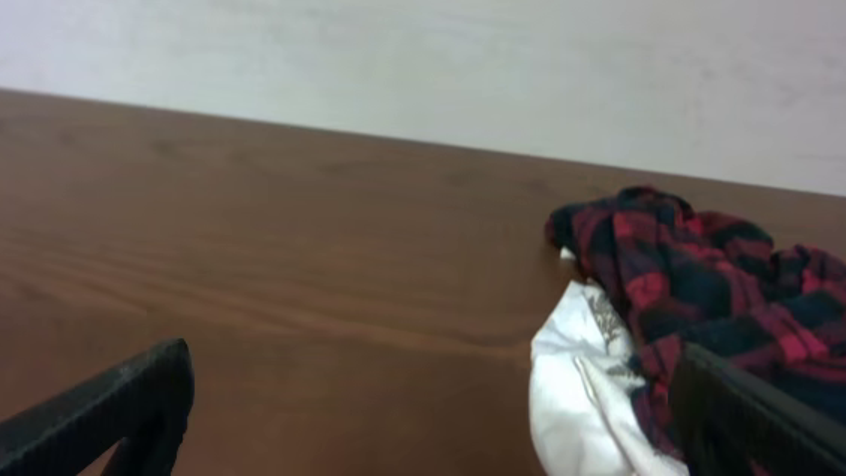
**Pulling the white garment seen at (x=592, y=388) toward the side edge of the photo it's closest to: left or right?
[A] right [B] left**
[A]

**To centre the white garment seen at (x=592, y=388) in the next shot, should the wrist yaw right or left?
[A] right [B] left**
[A]

